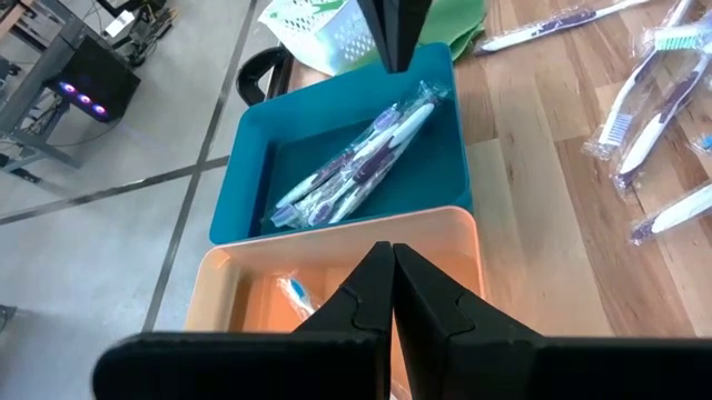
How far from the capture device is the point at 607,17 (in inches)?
14.12

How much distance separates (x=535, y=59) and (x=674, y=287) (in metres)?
0.249

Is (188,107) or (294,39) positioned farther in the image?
(188,107)

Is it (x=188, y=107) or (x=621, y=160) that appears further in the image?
(x=188, y=107)

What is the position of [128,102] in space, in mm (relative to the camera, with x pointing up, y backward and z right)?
(926, -3291, -2119)

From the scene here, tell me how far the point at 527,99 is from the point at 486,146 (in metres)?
0.064

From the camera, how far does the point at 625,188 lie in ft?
0.905

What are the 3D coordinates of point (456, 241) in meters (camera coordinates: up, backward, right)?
(-0.031, -0.287, 0.078)

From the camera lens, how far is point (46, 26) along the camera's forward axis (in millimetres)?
3123

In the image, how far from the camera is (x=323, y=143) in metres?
0.446

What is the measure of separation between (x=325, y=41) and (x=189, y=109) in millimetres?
2631

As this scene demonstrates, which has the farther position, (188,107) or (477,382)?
(188,107)

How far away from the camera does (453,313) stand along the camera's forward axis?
65 millimetres

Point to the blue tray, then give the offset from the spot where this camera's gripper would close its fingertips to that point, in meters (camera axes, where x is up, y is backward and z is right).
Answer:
[250, 195], offset (0.029, -0.313, -0.136)

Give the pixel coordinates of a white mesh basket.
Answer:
(323,27)

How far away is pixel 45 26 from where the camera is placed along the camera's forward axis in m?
3.116

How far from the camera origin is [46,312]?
223.2cm

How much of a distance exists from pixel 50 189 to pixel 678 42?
408.8 centimetres

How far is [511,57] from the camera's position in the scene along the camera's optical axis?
38.9 centimetres
